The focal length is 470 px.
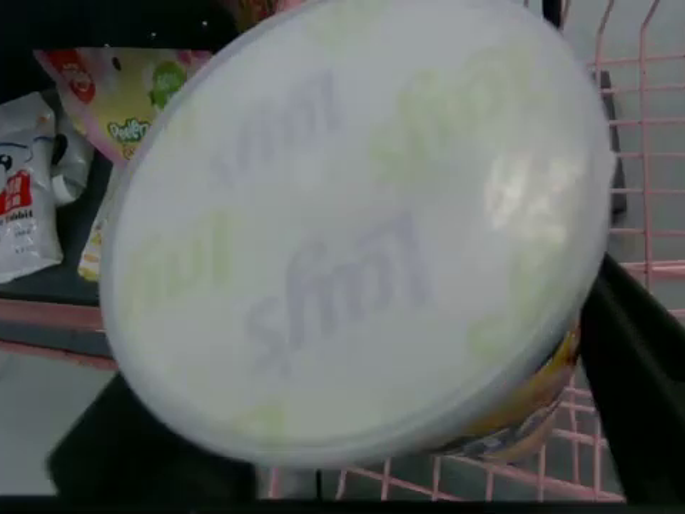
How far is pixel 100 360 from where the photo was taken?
1.06 meters

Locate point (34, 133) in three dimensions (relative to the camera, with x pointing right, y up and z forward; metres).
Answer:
(-0.362, 0.146, 0.576)

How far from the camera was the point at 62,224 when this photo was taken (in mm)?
572

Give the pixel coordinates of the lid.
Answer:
[357, 227]

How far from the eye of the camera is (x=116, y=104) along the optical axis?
0.33 metres

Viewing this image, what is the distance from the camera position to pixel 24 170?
21.89 inches

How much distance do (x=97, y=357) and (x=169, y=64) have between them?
3.126 ft

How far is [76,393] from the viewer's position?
3.632ft

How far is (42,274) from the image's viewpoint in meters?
0.56

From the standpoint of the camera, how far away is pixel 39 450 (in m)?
1.13

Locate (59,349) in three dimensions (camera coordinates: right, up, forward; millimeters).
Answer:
(-636, -208, 1094)

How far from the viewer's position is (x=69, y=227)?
566 millimetres

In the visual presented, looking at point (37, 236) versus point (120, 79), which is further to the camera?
point (37, 236)

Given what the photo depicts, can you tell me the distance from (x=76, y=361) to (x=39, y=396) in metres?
0.17

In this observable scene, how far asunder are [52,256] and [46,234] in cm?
2.5

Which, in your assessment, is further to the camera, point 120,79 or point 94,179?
point 94,179

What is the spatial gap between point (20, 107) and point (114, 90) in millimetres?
352
